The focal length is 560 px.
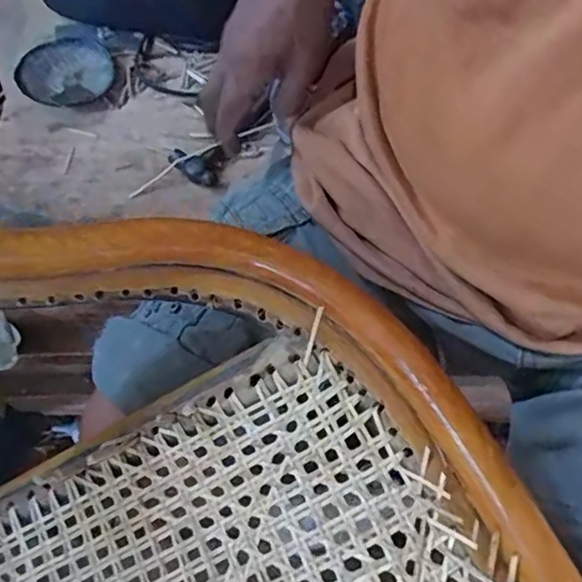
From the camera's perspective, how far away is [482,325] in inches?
14.00

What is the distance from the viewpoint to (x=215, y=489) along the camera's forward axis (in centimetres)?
30.9

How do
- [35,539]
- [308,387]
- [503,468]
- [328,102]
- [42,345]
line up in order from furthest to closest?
[42,345]
[328,102]
[35,539]
[308,387]
[503,468]

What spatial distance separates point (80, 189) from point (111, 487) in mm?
315

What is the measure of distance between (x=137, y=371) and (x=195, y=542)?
114mm

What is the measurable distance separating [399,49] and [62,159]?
14.77 inches

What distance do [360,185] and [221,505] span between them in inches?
8.30

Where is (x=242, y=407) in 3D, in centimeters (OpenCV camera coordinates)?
(-2.7, 6.4, 31.5)

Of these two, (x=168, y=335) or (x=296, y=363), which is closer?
(x=296, y=363)

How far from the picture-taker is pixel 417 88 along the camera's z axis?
302mm

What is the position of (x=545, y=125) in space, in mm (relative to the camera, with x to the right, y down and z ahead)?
(112, -73, 246)

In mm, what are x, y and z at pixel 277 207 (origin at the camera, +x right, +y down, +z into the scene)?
(-10, -59, 397)

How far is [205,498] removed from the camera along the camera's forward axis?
0.310 meters

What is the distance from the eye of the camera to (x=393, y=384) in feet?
0.981

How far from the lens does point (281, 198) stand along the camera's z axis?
40.2cm

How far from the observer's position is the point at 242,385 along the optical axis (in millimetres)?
318

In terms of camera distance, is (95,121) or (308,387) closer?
(308,387)

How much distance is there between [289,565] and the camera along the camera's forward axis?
288 millimetres

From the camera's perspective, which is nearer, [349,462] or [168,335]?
[349,462]

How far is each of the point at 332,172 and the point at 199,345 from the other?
0.472ft

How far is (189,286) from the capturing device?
1.054ft

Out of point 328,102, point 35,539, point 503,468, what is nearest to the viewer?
point 503,468

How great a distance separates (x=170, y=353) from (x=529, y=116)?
25.0 centimetres
